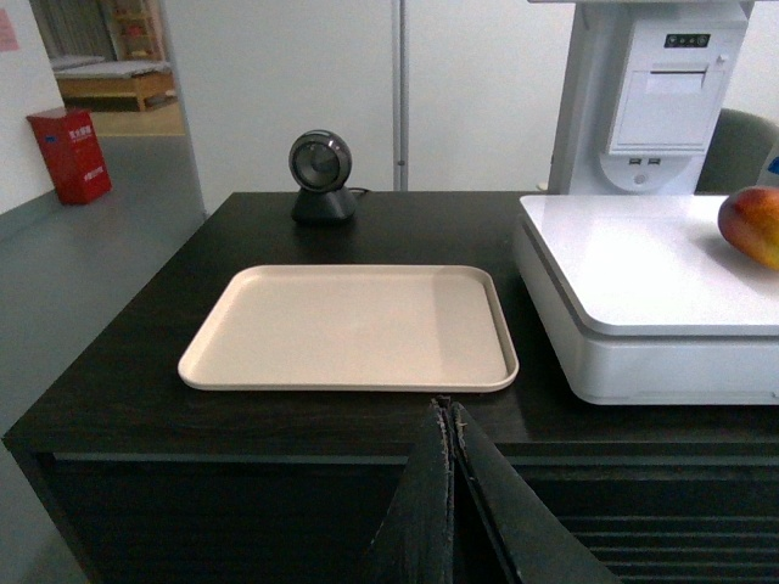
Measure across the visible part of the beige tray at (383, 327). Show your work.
Real size ≈ 29.9 cm
Endpoints: (203, 326), (507, 329)
Size in pixels = √((507 − 203)² + (329 − 326)²) = 304 px
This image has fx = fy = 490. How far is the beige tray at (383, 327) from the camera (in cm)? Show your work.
Distance = focal length × real size ÷ size in pixels = 490 × 29.9 ÷ 304 = 48.2 cm
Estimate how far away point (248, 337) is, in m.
0.487
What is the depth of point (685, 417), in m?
0.386
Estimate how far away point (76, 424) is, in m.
0.390
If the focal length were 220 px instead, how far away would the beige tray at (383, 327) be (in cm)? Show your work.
Distance = focal length × real size ÷ size in pixels = 220 × 29.9 ÷ 304 = 21.6 cm
